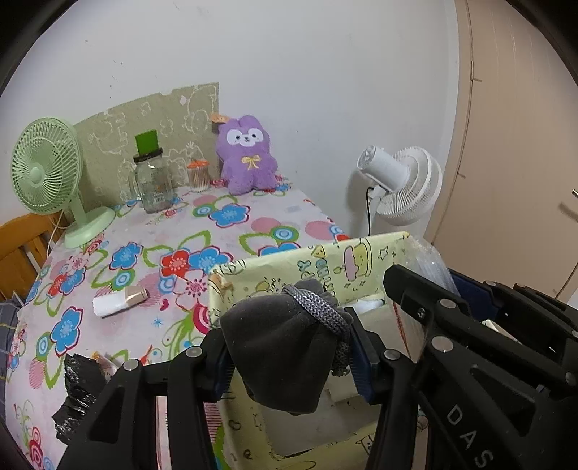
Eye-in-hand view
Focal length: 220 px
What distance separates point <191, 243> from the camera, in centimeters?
35.4 cm
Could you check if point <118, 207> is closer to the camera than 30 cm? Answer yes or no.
no
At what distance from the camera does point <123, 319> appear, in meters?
0.225 m
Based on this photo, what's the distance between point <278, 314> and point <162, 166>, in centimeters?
47.9 cm
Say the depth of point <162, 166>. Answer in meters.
0.410 m
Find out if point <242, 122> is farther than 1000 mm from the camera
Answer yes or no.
no
